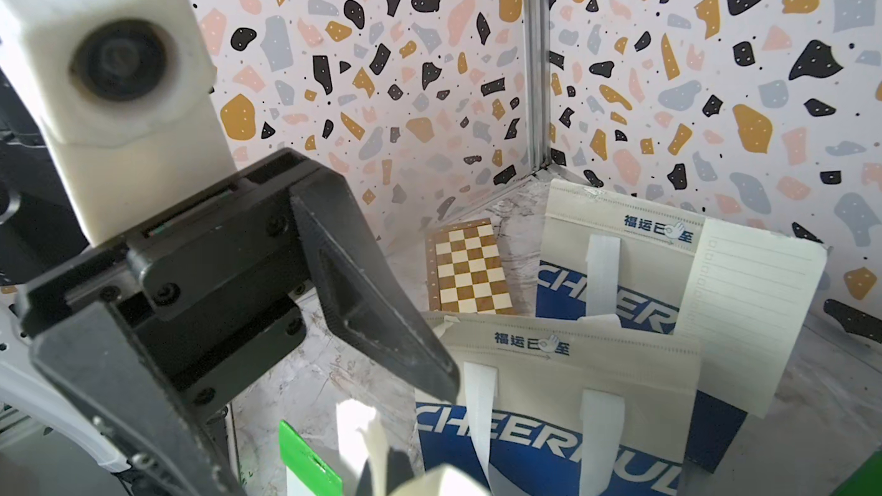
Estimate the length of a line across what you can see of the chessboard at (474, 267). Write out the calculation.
Physical size ≈ 11.8 cm
Opposite edges: (427, 270), (501, 266)
Size in pixels = √((501 - 427)² + (270 - 266)²) = 74 px
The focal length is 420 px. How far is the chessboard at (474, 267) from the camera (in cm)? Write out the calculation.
Distance = focal length · physical size / size in pixels = 420 · 11.8 / 74 = 67.0 cm
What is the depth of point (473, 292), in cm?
63.4
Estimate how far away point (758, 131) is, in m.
0.51
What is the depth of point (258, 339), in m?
0.16
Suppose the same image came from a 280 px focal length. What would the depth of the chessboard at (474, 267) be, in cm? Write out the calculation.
Distance = focal length · physical size / size in pixels = 280 · 11.8 / 74 = 44.6 cm
